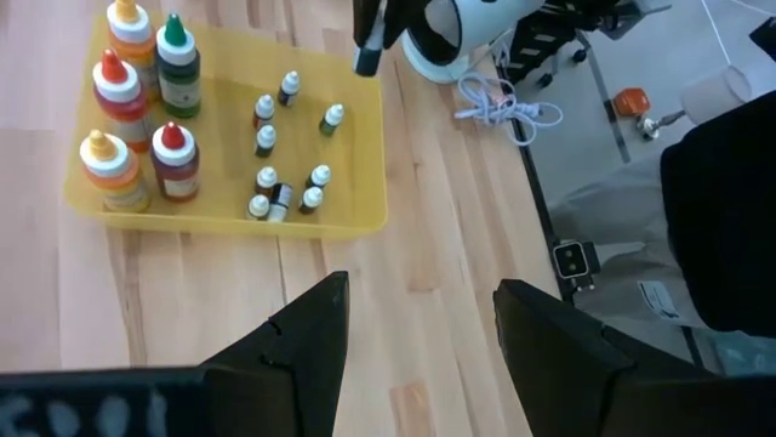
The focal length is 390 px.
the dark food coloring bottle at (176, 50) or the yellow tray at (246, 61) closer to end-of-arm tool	The dark food coloring bottle.
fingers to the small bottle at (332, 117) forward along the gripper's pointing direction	334mm.
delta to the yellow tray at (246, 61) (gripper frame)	160mm left, then 74mm up, then 336mm forward.
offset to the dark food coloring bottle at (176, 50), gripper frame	180mm left, then 78mm up, then 236mm forward.
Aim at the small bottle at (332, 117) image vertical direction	Up.
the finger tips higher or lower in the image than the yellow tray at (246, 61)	Lower.
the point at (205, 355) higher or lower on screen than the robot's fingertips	Lower.
